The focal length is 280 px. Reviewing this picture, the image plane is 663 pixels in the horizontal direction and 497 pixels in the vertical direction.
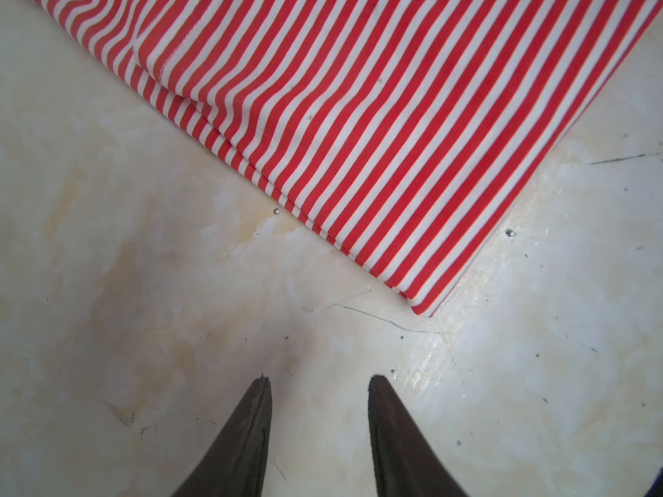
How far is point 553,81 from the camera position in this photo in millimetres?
137

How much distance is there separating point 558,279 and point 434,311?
0.214 ft

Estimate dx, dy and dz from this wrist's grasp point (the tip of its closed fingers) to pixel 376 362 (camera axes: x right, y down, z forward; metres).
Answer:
(0.030, 0.009, 0.056)

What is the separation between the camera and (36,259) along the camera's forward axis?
157 mm

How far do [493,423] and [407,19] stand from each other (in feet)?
0.652

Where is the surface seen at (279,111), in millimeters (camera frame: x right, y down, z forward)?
(-27, -66, 140)

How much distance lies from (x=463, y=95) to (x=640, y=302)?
0.427 ft

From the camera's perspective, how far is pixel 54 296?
157 mm

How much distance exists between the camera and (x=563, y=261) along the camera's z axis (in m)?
0.149

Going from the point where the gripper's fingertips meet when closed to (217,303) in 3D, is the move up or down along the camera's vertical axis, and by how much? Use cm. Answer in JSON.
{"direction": "up", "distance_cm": 1.9}

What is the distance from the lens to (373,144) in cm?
14.3

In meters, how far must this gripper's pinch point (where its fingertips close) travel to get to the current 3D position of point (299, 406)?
0.067

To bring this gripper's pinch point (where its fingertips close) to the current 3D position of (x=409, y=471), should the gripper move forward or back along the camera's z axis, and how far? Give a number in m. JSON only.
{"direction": "back", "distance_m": 0.035}

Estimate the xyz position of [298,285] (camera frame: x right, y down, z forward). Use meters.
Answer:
(-0.018, 0.019, 0.152)

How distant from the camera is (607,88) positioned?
0.147m

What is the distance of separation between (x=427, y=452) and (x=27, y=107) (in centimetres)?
26.0

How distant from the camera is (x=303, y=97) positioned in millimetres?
143

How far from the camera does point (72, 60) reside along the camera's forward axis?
0.155m

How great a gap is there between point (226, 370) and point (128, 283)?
7.5cm

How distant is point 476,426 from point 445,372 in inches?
1.17

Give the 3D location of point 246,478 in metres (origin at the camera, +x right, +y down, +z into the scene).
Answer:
(-0.022, 0.055, 0.071)

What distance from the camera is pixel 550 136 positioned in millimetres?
140
